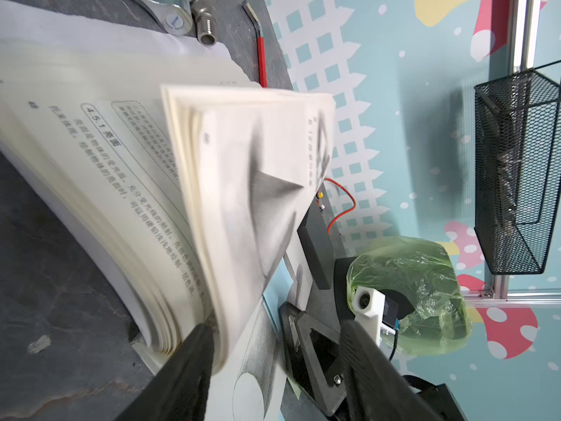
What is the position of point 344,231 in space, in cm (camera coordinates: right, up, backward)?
(21.4, -6.6, -80.3)

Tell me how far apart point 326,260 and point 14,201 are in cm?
43.4

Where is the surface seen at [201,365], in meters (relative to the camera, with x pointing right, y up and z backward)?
(-0.026, -0.048, -0.078)

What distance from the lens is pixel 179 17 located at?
20.5 centimetres

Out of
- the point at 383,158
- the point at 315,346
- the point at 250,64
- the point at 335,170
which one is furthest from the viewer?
the point at 335,170

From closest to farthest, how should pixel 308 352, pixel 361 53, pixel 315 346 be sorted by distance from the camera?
pixel 308 352
pixel 315 346
pixel 361 53

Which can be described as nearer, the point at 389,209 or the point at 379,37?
the point at 379,37

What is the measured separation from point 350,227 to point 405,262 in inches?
11.69

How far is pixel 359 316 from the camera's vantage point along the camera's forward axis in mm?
309

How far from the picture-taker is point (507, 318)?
0.740 meters

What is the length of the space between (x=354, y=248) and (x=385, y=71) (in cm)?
52.0

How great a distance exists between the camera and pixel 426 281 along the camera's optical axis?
0.462 m

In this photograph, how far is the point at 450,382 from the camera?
2.362ft

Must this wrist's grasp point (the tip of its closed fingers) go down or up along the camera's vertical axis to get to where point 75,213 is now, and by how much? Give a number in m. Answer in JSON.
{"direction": "up", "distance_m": 0.047}

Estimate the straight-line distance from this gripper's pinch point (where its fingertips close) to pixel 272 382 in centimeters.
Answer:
21.1

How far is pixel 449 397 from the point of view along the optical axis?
0.835 ft

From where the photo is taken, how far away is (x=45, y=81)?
0.119 m

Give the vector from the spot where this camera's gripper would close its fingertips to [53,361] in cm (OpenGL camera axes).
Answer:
(-10.8, -2.1, -1.7)

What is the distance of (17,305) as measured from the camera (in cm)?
10.5

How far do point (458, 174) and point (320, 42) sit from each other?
458mm

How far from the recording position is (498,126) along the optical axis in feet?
1.337

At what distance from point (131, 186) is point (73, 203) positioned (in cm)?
2.7

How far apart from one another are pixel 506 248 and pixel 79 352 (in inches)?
28.12

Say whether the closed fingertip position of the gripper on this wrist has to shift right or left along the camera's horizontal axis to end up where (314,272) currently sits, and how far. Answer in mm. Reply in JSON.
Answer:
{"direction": "right", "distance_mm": 66}

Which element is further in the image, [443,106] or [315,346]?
[443,106]

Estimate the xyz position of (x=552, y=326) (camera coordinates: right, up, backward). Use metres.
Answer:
(0.758, -0.304, -0.689)

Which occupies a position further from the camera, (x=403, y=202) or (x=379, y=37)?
(x=403, y=202)
